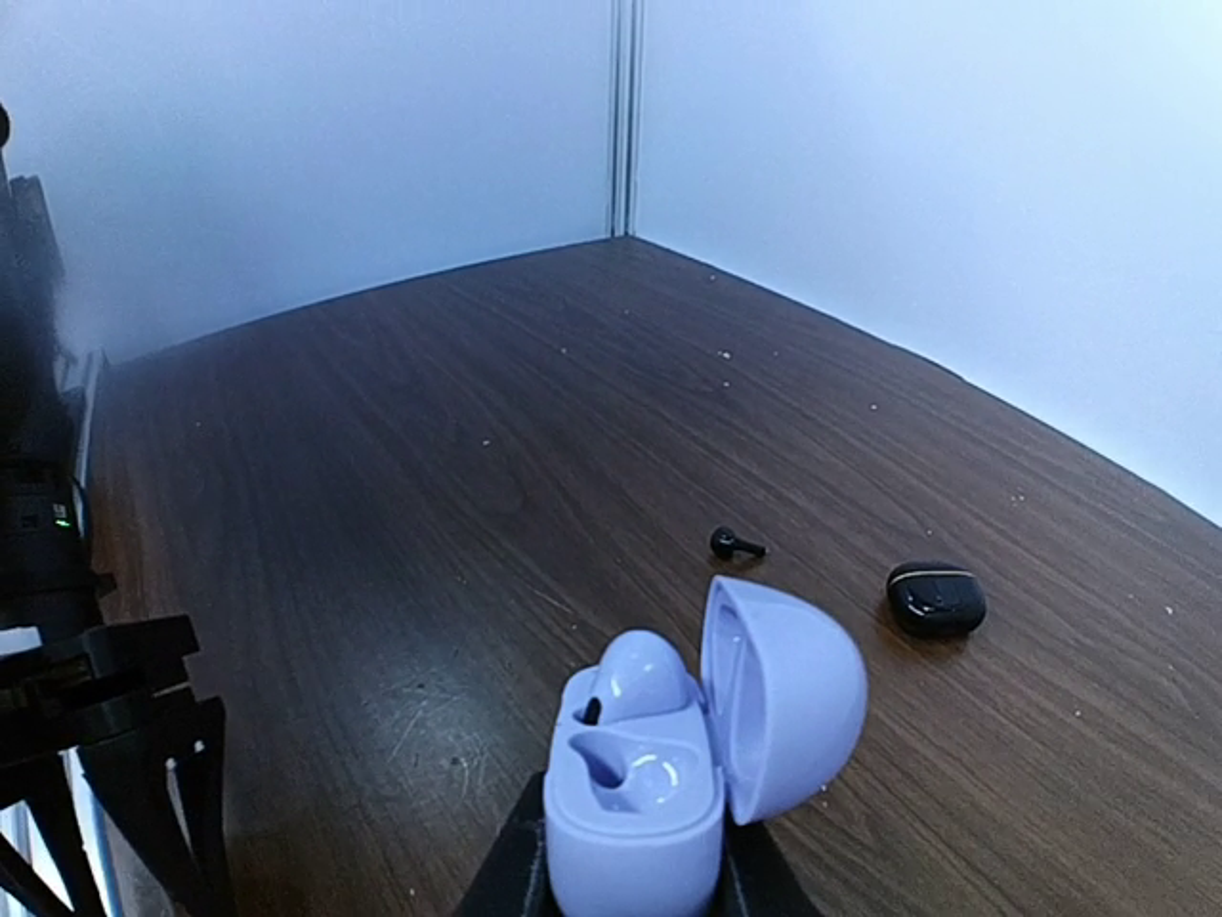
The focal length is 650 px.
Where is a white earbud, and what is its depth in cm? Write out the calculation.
Position in the image: (642, 673)
Edges: (593, 681), (682, 666)
Size in the image = √((682 - 593)² + (681 - 666)²) = 90 px
True size ≈ 1.2 cm
Depth = focal length · true size / size in the image = 650 · 1.2 / 90 = 8.7 cm
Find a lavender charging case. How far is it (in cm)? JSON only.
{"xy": [638, 791], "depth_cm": 6.9}
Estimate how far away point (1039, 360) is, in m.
0.505
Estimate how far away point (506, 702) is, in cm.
26.8
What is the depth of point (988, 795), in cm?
22.3
